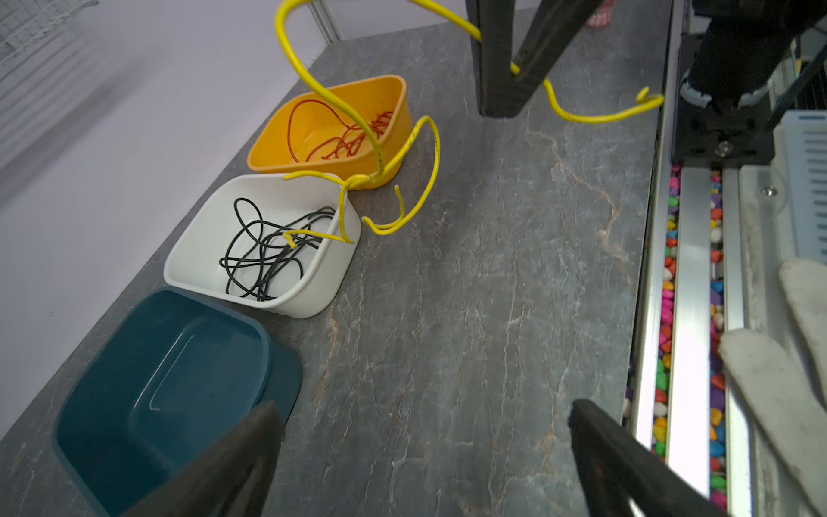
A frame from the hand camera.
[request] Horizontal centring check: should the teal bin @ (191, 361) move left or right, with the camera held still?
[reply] right
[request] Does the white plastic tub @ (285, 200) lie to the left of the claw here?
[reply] Yep.
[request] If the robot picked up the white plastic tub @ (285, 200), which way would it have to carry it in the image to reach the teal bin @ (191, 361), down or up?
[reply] down
